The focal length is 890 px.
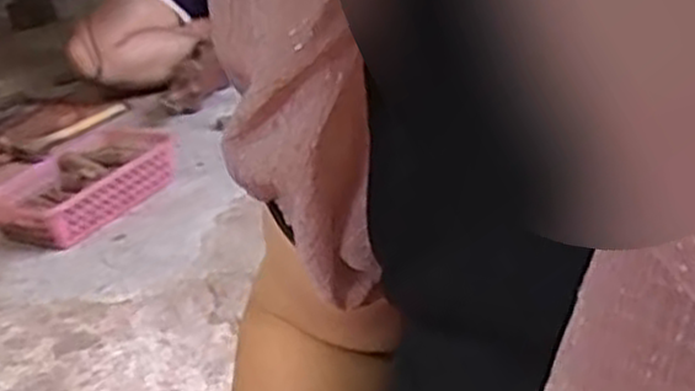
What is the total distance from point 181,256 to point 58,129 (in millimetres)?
836

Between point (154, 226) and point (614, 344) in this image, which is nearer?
point (614, 344)

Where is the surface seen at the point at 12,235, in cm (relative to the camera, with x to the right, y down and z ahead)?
(-57.6, 6.9, 151.3)

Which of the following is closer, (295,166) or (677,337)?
(677,337)

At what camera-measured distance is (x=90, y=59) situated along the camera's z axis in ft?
6.976

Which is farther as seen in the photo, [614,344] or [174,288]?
[174,288]

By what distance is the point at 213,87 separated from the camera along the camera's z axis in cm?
204.2

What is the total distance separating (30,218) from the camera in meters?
1.431

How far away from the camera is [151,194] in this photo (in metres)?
1.584

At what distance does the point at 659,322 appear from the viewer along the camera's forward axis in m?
0.158

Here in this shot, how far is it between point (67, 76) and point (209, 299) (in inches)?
62.43

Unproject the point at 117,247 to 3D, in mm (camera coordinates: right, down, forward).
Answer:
(-372, 84, 1429)

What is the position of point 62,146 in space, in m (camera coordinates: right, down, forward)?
(-0.636, -0.108, 1.965)

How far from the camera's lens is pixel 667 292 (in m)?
0.158

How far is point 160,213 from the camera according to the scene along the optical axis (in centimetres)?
152.2

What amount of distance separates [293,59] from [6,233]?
145.9cm

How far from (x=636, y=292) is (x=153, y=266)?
48.78 inches

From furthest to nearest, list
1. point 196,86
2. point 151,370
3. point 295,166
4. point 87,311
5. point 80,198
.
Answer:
point 196,86
point 80,198
point 87,311
point 151,370
point 295,166

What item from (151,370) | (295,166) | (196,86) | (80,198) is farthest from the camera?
(196,86)

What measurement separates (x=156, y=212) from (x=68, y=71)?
49.14 inches

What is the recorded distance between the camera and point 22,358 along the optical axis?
1.153 m

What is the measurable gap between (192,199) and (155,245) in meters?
0.163

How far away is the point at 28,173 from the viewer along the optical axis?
63.64 inches
